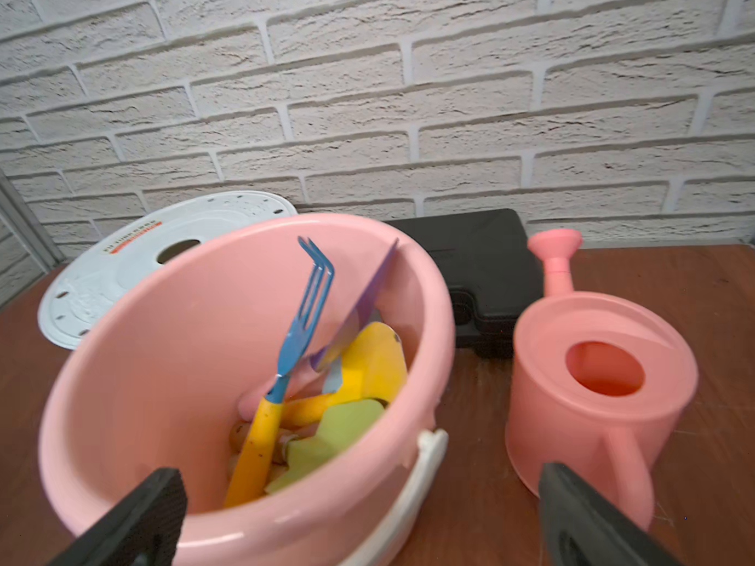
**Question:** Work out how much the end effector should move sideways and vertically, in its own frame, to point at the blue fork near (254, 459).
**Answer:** 7.5 cm to the left and 12.8 cm down

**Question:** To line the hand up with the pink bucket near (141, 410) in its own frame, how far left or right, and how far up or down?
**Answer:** 14.1 cm to the left and 8.7 cm down

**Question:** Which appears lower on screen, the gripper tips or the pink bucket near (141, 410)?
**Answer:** the gripper tips

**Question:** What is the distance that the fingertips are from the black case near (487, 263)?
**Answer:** 32.9 cm

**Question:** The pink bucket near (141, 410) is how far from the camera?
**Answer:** 23.4 cm

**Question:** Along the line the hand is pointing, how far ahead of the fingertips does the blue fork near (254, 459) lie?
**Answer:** 11.0 cm

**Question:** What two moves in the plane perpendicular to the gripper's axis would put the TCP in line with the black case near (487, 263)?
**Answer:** 13.0 cm to the right and 7.4 cm down

